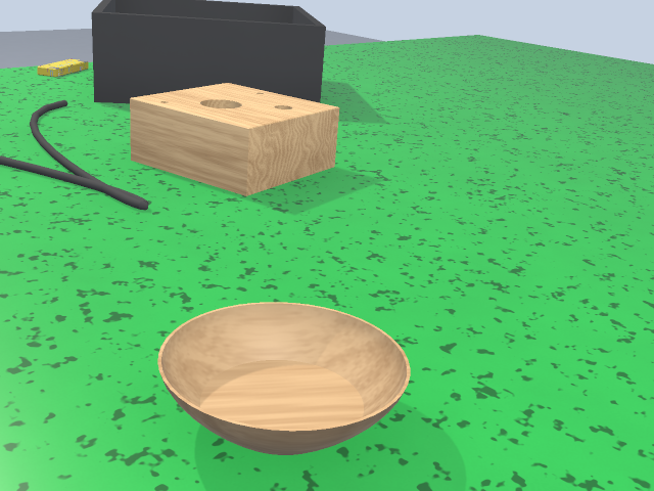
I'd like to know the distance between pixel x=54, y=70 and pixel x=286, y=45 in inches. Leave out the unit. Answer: 9.2
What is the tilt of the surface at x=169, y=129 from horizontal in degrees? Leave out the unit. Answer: 90
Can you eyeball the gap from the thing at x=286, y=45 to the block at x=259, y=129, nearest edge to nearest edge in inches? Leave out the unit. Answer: 4.1
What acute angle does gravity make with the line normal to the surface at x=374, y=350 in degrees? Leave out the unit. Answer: 56
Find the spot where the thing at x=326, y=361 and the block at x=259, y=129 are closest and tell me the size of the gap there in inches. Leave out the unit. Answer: 7.4
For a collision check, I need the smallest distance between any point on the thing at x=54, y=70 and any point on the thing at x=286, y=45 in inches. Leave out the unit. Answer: 0.8
